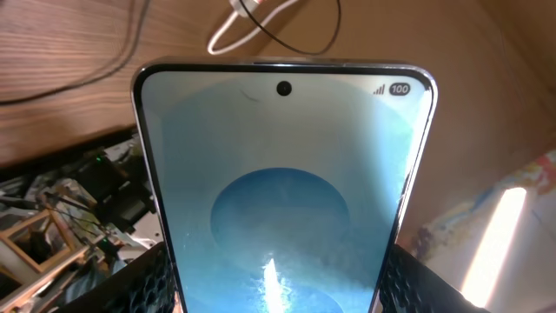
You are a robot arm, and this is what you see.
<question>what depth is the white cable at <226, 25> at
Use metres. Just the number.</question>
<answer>0.498</answer>
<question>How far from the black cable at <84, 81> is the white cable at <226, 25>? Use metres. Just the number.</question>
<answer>0.255</answer>
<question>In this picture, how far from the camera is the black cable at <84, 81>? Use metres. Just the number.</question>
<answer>0.344</answer>
